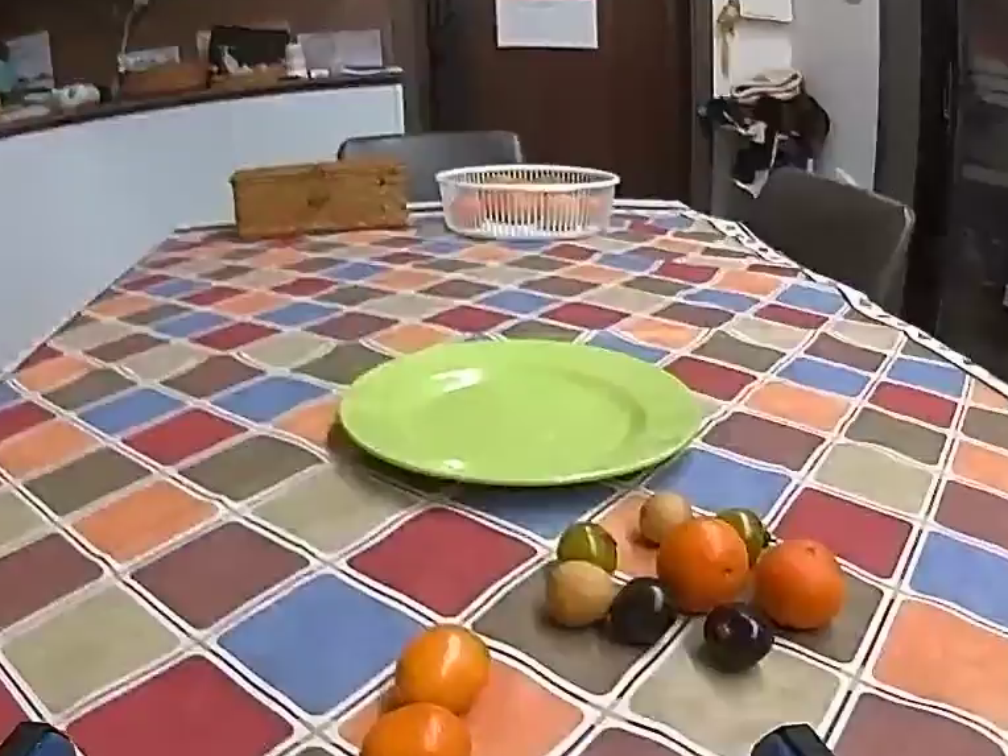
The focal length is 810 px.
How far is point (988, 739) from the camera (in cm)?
24.5
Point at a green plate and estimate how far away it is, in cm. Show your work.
Location: (462, 409)
Edges: (341, 412), (701, 412)
Size in the image = 701 − 341 = 360 px
Physical size ≈ 21.9 cm
Distance = focal length × physical size / size in the image = 810 × 21.9 / 360 = 49.3 cm
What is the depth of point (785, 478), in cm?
43.3
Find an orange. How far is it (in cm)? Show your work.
Location: (418, 748)
Edges: (360, 751), (471, 751)
Size in the image = 471 − 360 = 111 px
Physical size ≈ 3.5 cm
Distance = focal length × physical size / size in the image = 810 × 3.5 / 111 = 25.5 cm
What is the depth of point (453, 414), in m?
0.510
